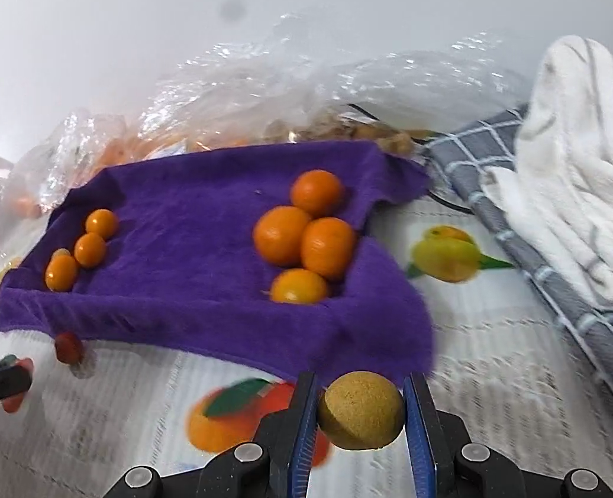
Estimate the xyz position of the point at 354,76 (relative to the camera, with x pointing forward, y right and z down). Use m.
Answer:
(0.310, 0.039, -0.161)

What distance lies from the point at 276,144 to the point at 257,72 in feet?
0.34

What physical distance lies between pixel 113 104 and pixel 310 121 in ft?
1.10

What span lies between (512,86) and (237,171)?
28.1 centimetres

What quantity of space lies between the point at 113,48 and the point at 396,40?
1.277 ft

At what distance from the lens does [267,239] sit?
24.4cm

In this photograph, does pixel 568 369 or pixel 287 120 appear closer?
pixel 568 369

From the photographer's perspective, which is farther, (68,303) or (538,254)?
(68,303)

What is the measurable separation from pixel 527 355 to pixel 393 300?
88 millimetres

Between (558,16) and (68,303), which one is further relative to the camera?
(558,16)

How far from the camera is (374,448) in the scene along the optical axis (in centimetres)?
9.5

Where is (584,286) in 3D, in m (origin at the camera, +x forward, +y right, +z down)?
(0.168, 0.161, 0.018)

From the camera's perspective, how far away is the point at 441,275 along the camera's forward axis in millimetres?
235

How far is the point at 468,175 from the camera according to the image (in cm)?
26.8

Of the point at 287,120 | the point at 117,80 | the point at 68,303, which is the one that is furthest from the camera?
the point at 117,80

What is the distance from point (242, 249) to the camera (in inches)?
10.98

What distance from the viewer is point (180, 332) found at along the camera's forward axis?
0.682 ft

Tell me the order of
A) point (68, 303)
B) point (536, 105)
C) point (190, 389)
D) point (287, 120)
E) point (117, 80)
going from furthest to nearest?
1. point (117, 80)
2. point (287, 120)
3. point (536, 105)
4. point (68, 303)
5. point (190, 389)

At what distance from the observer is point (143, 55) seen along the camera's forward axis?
1.387 feet

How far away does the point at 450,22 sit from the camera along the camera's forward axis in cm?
34.8

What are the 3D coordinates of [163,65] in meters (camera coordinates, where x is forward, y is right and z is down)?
(0.429, -0.202, -0.252)

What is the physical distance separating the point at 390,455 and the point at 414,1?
17.40 inches

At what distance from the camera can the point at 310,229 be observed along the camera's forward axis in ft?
0.76
